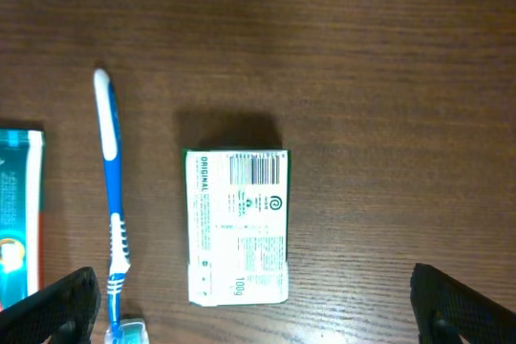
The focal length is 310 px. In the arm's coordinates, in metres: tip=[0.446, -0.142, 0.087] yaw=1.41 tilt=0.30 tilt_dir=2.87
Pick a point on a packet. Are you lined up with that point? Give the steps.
Packet: pixel (236, 226)
Going straight down, the gripper lands at: (242, 219)
Offset right in the image ≈ -0.002 m
Offset up in the image ≈ -0.004 m
Image right, in the arm's axes = (cos(yaw), sin(yaw)) = (cos(1.41), sin(1.41)) = (0.160, 0.987)
Image up, in the arm's axes = (-sin(yaw), cos(yaw)) = (-0.987, 0.160)
Move = offset right × image right + offset up × image up = -0.002 × (0.160, 0.987) + (-0.004) × (-0.987, 0.160) = (0.004, -0.003) m
New position = tip + move = (0.446, -0.142) + (0.004, -0.003) = (0.450, -0.145) m
Length of the move = √(0.004² + (-0.003)²) = 0.005 m
Lined up (within 0.02 m)? 0.005 < 0.02, so yes
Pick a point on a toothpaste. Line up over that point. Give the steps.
Toothpaste: pixel (17, 220)
Going straight down, the gripper lands at: (242, 219)
Offset right in the image ≈ -0.128 m
Offset up in the image ≈ -0.006 m
Image right, in the arm's axes = (cos(yaw), sin(yaw)) = (cos(1.41), sin(1.41)) = (0.160, 0.987)
Image up, in the arm's axes = (-sin(yaw), cos(yaw)) = (-0.987, 0.160)
Move = offset right × image right + offset up × image up = -0.128 × (0.160, 0.987) + (-0.006) × (-0.987, 0.160) = (-0.015, -0.127) m
New position = tip + move = (0.446, -0.142) + (-0.015, -0.127) = (0.431, -0.269) m
Length of the move = √((-0.015)² + (-0.127)²) = 0.128 m
Already lined up (within 0.02 m)? 0.128 ≥ 0.02, so no
